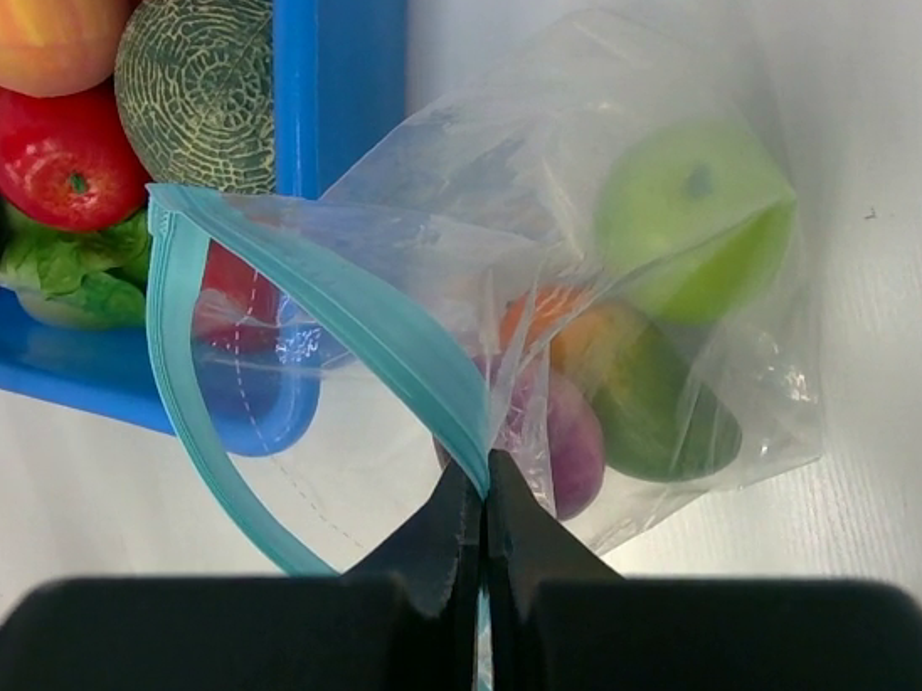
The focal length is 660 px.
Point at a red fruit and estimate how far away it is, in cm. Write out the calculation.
Pixel: (56, 153)
Edge pixels: (59, 98), (63, 229)
Span in the image = √((63 − 59)² + (229 − 98)²) = 131 px
Physical span ≈ 6.3 cm
Distance from the camera = focal length × physical span ÷ span in the image = 660 × 6.3 ÷ 131 = 31.7 cm
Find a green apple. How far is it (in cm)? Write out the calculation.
Pixel: (695, 207)
Edge pixels: (612, 276), (777, 166)
Span in the image = √((777 − 612)² + (276 − 166)²) = 198 px
Physical span ≈ 8.3 cm
Distance from the camera = focal length × physical span ÷ span in the image = 660 × 8.3 ÷ 198 = 27.7 cm
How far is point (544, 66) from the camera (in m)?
0.321
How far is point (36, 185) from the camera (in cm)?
31.1
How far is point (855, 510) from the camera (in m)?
0.313
